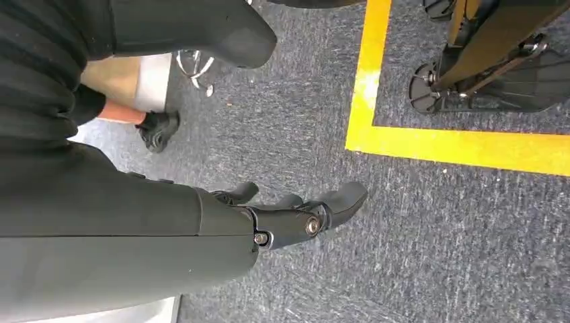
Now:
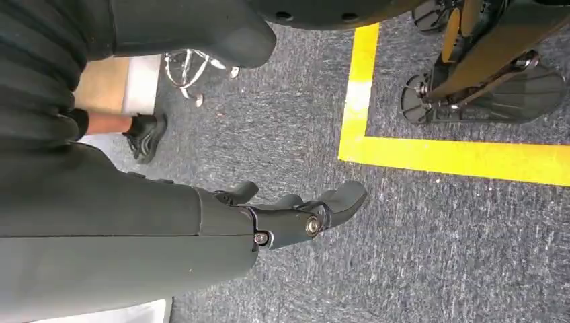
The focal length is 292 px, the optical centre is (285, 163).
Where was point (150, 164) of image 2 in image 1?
[161, 154]
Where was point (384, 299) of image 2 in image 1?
[387, 288]
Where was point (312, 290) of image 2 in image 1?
[317, 278]
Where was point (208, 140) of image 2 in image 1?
[218, 130]
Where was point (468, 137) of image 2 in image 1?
[477, 127]
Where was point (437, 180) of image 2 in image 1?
[444, 170]
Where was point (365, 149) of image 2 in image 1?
[373, 138]
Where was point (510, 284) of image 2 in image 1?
[515, 276]
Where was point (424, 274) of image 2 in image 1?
[428, 264]
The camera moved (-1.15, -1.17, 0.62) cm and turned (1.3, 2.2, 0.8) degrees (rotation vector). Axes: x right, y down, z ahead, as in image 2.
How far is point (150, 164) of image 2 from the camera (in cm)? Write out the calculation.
In image 1: (161, 154)
Lens distortion: small
Corrected for the turn = (161, 154) rotated by (-1.3, -2.2, -0.8) degrees = (148, 162)
Shift in x = 148 − 150 = -2 px, too small to triangulate
Depth by eye ≈ 139.9 cm
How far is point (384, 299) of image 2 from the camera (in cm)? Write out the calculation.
In image 1: (387, 288)
Lens distortion: small
Corrected for the turn = (387, 288) rotated by (-1.3, -2.2, -0.8) degrees = (377, 293)
Shift in x = 377 − 384 = -7 px, too small to triangulate
Depth by eye ≈ 66.0 cm
